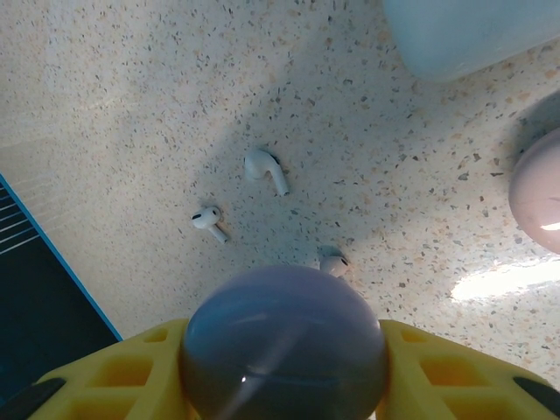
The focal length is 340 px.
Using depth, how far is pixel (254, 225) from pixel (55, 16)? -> 23.3 cm
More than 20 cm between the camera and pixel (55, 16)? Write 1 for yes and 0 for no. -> 1
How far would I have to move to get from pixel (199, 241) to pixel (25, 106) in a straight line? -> 28.4 cm
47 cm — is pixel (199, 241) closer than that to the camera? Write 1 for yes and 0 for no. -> 1
